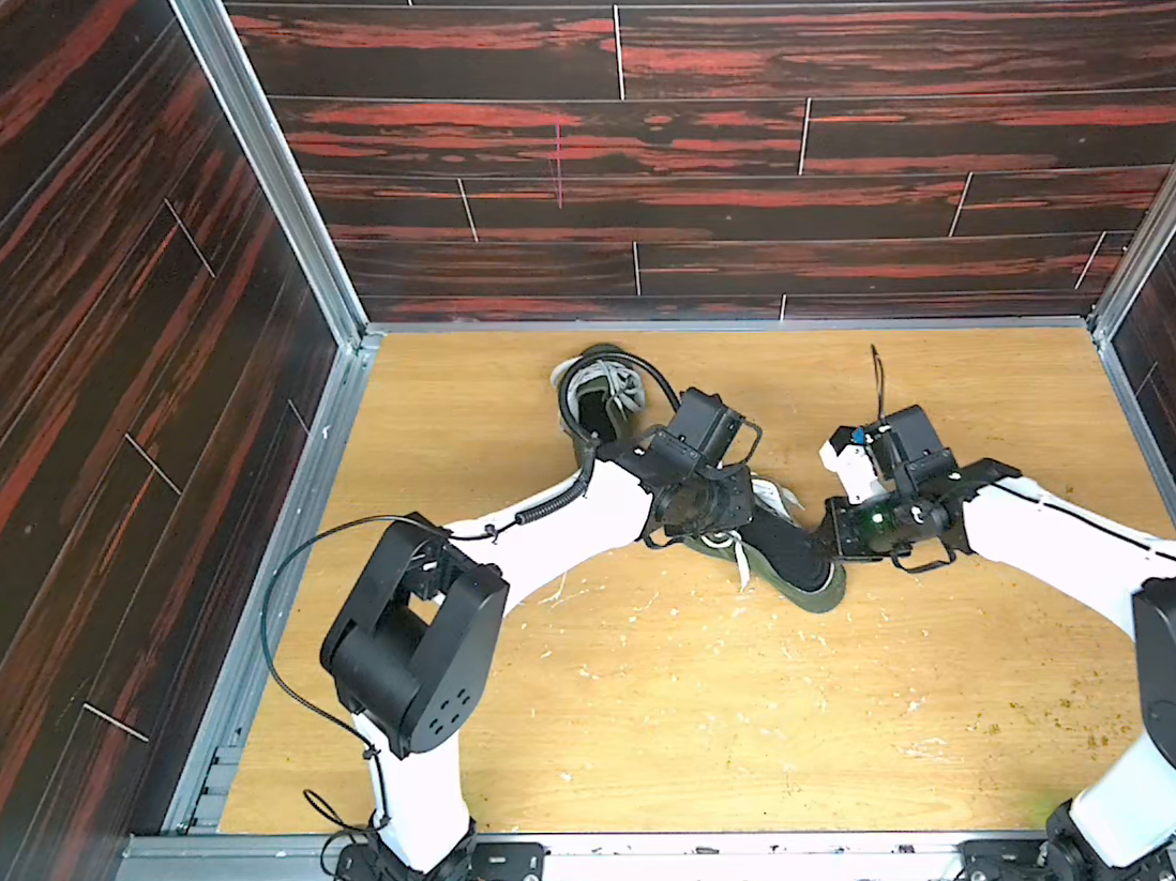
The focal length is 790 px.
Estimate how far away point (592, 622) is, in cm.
92.7
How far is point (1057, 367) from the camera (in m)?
1.182
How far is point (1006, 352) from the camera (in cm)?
120.1
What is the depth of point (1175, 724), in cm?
48.3
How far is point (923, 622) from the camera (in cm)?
92.3
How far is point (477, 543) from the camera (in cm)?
51.8
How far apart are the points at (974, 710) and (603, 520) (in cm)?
49.7
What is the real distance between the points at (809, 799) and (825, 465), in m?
0.346
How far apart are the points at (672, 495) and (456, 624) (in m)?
0.237
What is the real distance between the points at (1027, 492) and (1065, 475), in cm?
48.2
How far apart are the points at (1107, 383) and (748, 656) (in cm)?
69.0
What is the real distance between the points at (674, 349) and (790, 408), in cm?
21.2
